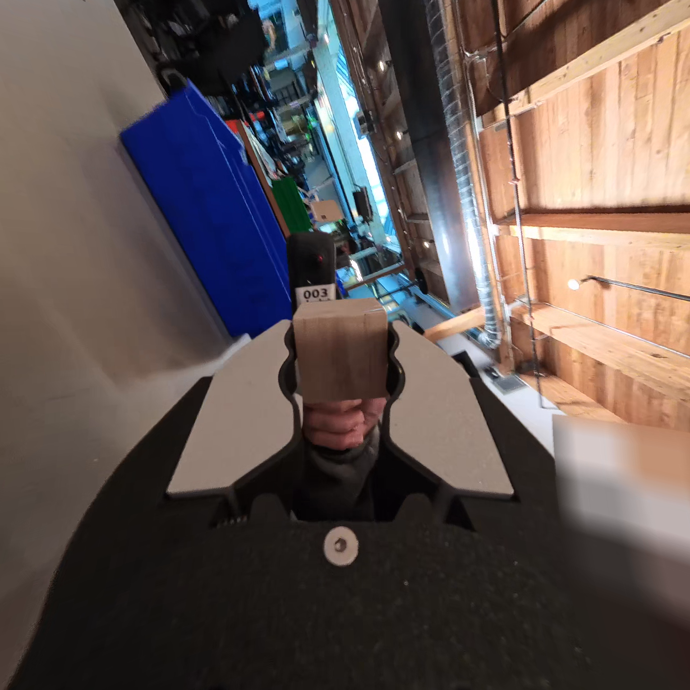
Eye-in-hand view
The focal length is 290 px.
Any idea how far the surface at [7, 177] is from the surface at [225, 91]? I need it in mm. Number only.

1988

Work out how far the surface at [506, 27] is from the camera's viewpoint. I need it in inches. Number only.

115.8

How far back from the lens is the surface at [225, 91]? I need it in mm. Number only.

1616

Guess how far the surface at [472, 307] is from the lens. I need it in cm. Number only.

473.2

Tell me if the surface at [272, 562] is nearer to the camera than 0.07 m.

yep

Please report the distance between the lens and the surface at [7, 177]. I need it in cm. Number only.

18.8

